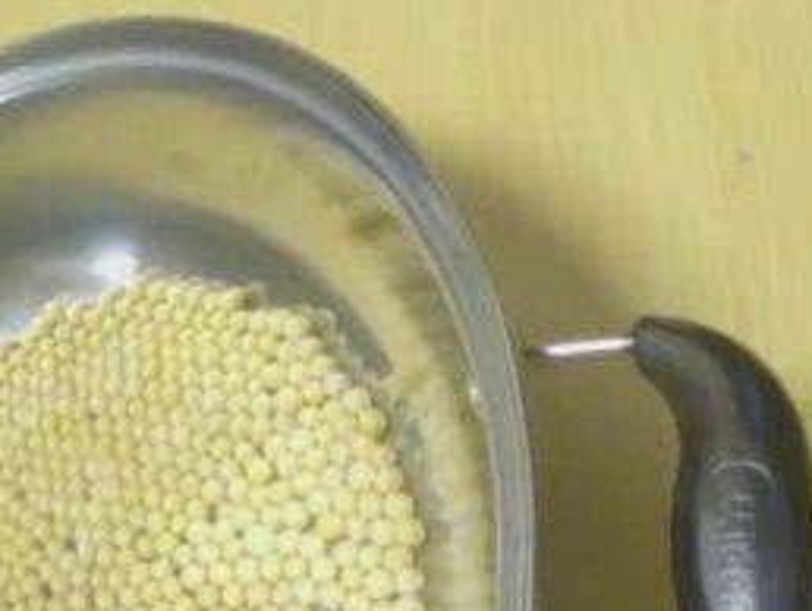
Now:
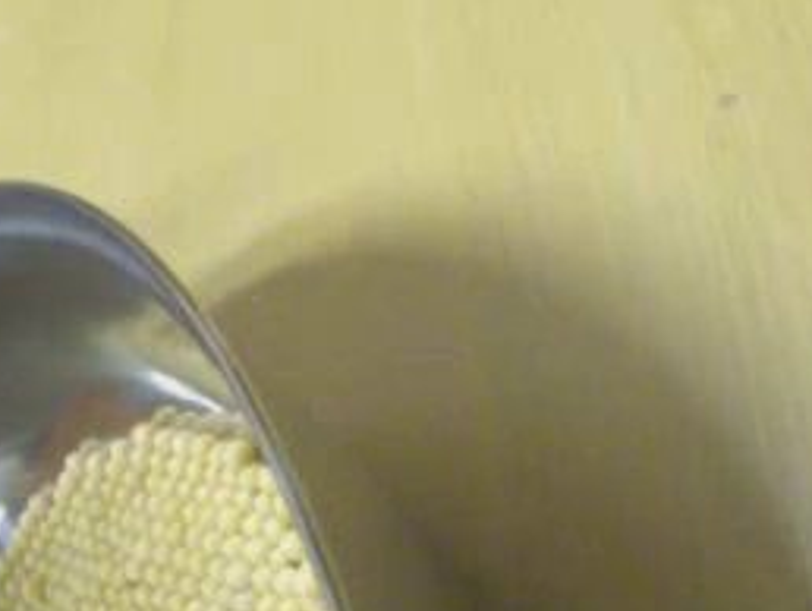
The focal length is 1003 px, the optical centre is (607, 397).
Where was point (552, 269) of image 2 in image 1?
[561, 253]
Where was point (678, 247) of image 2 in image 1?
[680, 253]
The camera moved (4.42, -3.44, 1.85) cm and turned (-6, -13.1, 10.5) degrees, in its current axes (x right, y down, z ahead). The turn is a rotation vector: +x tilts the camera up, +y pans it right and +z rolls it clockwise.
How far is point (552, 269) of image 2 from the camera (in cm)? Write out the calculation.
Match in image 1: (561, 253)
Lens distortion: too large to triangulate
Depth ≈ 20.8 cm
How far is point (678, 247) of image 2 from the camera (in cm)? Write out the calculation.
Match in image 1: (680, 253)
Lens distortion: too large to triangulate
Depth ≈ 19.7 cm
